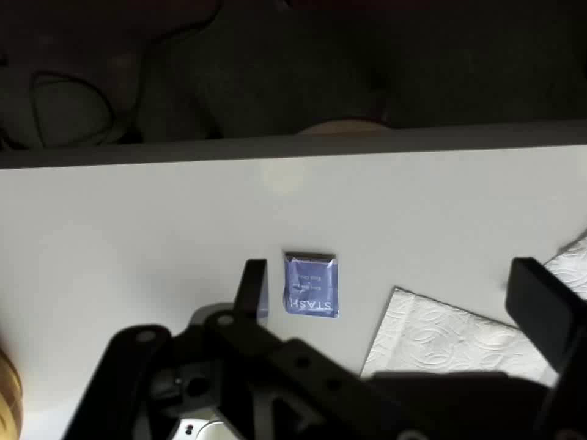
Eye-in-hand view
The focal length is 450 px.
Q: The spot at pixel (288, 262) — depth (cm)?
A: 49.9 cm.
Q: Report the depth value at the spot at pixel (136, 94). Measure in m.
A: 1.362 m.
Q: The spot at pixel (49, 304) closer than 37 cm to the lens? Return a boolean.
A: False
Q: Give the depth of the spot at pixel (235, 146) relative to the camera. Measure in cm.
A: 48.5 cm.
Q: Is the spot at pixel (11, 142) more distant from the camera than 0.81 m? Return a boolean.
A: True
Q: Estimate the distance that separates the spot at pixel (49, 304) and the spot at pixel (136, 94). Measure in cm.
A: 89.3 cm.
